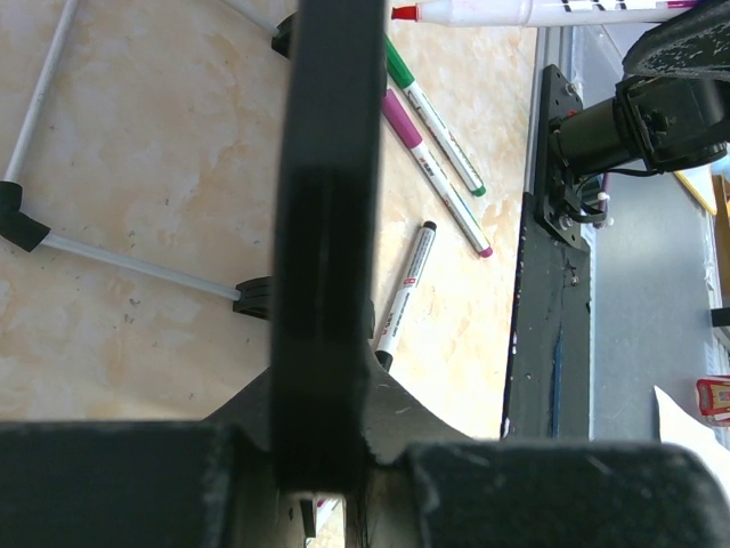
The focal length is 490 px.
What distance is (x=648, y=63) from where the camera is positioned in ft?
0.477

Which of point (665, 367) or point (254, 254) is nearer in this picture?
point (254, 254)

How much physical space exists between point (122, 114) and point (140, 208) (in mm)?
41

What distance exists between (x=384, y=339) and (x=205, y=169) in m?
0.132

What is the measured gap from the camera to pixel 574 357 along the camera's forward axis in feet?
1.458

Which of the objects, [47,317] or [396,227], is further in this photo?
[396,227]

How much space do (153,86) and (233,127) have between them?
4.1cm

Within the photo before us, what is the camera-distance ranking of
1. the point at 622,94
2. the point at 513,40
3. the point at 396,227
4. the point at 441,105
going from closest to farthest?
the point at 396,227
the point at 441,105
the point at 622,94
the point at 513,40

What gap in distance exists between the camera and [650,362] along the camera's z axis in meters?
0.574

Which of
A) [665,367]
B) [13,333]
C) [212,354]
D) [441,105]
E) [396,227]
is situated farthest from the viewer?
[665,367]

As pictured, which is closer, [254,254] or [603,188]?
[254,254]

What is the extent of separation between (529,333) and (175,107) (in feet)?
1.019

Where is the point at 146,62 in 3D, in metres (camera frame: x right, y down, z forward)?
(-0.098, -0.095, 0.214)

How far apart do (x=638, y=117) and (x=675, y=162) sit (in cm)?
4.8

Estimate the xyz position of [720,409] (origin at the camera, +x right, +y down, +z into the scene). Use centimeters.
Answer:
(43.5, 16.6, 63.4)

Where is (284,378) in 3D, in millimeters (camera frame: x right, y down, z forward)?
(-9, 11, 52)

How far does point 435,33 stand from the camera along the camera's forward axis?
1.294 feet

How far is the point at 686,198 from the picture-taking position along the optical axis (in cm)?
84.4

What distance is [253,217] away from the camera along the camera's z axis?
239 mm

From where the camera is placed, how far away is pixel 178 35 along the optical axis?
0.748ft

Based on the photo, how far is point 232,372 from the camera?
8.46 inches

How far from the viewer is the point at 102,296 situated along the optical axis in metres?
0.182

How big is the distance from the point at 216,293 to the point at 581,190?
402mm
